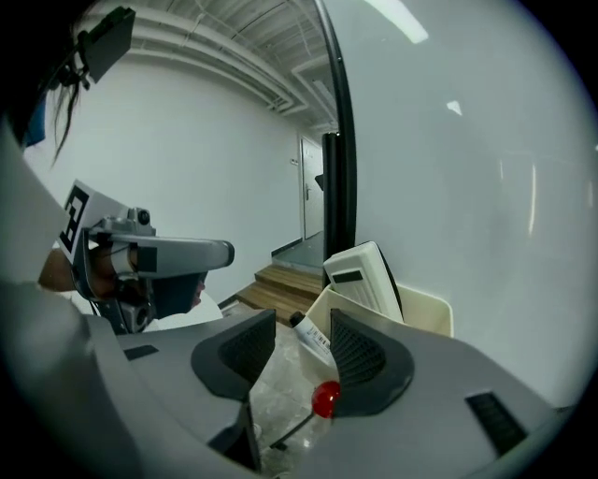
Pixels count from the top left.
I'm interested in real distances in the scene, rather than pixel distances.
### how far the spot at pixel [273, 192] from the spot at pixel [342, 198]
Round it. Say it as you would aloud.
One hundred ninety-four centimetres

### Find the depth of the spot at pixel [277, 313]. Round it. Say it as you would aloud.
One hundred twenty-three centimetres

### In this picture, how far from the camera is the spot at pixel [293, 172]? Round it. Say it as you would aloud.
Two hundred thirty-one centimetres

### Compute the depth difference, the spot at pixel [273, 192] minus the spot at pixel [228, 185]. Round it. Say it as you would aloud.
Fifty-nine centimetres

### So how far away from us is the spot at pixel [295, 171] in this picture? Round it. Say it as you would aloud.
Two hundred thirty-five centimetres

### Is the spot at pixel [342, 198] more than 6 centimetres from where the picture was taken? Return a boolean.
True

